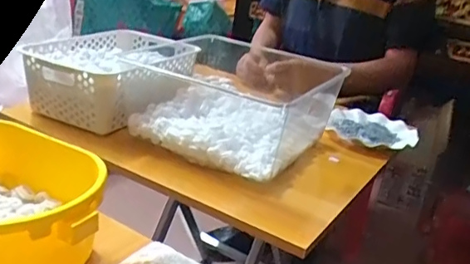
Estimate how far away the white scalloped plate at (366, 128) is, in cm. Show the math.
Endpoints: (330, 115), (417, 143)
Real span ≈ 17.6 cm
Span in the image = √((417 − 330)² + (143 − 115)²) = 91 px
Focal length ≈ 490 px
Distance = focal length × real span ÷ span in the image = 490 × 17.6 ÷ 91 = 94.8 cm
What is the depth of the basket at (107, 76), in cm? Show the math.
Endpoints: (25, 78), (200, 50)
Real span ≈ 33.2 cm
Span in the image = √((200 − 25)² + (78 − 50)²) = 177 px
Distance = focal length × real span ÷ span in the image = 490 × 33.2 ÷ 177 = 91.9 cm
